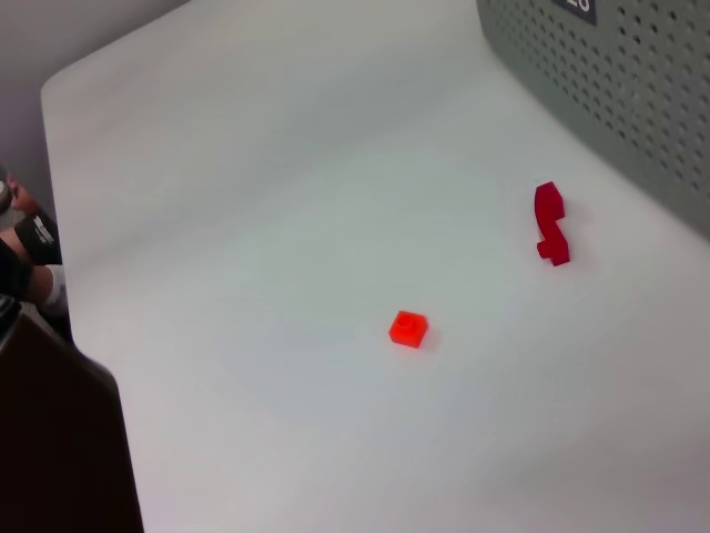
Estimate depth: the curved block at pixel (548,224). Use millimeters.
Depth: 367 millimeters.
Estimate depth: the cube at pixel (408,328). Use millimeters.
Depth: 358 millimeters.
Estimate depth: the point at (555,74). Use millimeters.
Depth: 394 millimeters.
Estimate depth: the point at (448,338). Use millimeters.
Depth: 358 millimeters.
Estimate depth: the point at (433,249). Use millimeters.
Depth: 400 millimeters.
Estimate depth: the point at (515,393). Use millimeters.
Depth: 327 millimeters.
